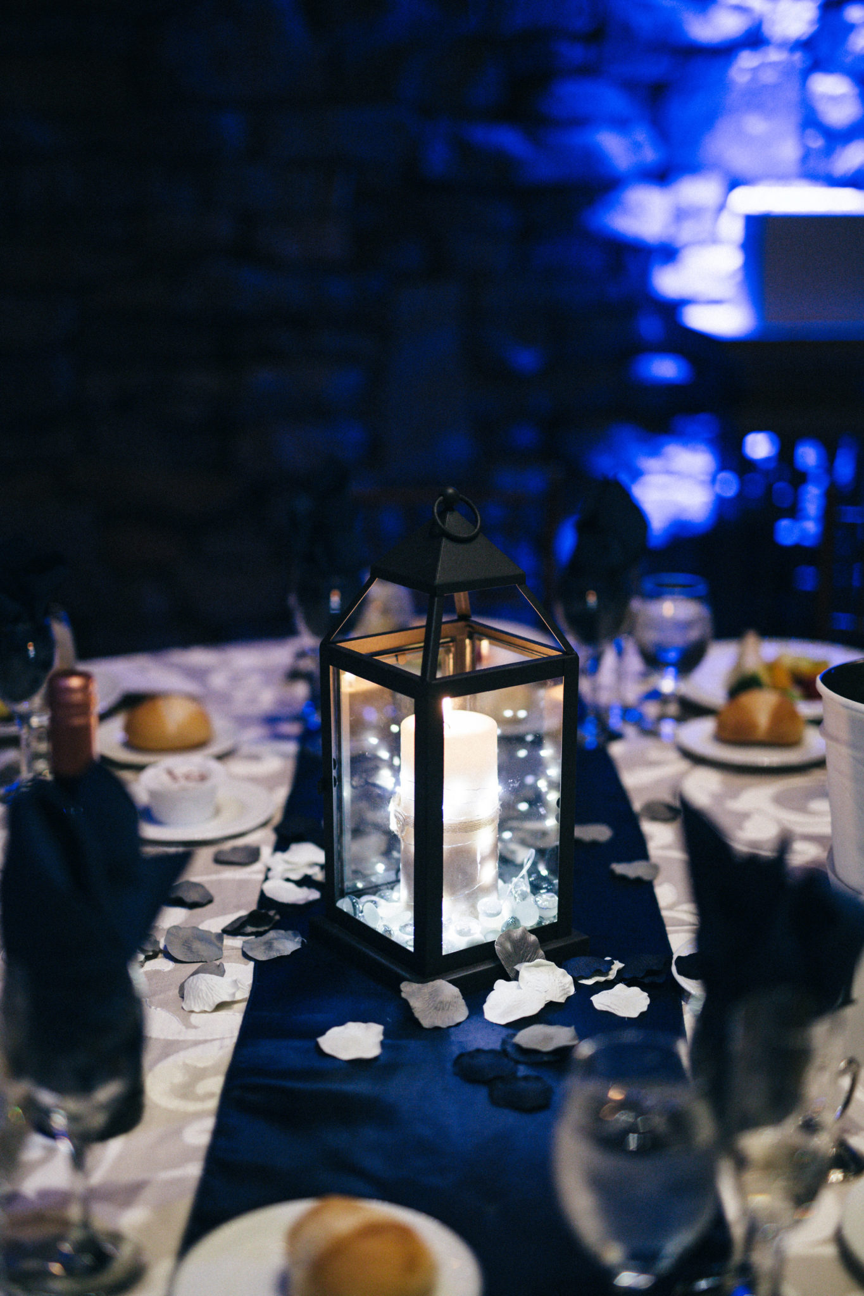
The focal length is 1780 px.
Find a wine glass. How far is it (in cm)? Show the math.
Location: (635, 1155)
Endpoints: (627, 1031), (643, 1289)
Size in the image = sqrt((643 - 627)^2 + (1289 - 1031)^2) = 258 px
True size: about 15.8 cm
Distance = focal length * true size / size in the image = 1780 * 15.8 / 258 = 109.0 cm
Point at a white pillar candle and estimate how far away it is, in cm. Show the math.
Location: (457, 809)
Endpoints: (455, 710), (457, 912)
Size in the image = sqrt((457 - 455)^2 + (912 - 710)^2) = 202 px
True size: about 16.8 cm
Distance = focal length * true size / size in the image = 1780 * 16.8 / 202 = 148.0 cm
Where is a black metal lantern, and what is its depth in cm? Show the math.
Location: (449, 769)
Endpoints: (449, 979), (452, 493)
Size in the image = sqrt((452 - 449)^2 + (979 - 493)^2) = 486 px
True size: about 41.1 cm
Distance = focal length * true size / size in the image = 1780 * 41.1 / 486 = 150.5 cm
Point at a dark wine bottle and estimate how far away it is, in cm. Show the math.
Location: (71, 723)
Endpoints: (71, 779), (73, 670)
Size in the image = sqrt((73 - 71)^2 + (779 - 670)^2) = 109 px
True size: about 7.9 cm
Distance = focal length * true size / size in the image = 1780 * 7.9 / 109 = 129.0 cm
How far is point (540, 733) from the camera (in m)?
1.53
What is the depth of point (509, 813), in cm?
153.2
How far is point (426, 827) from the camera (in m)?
1.42
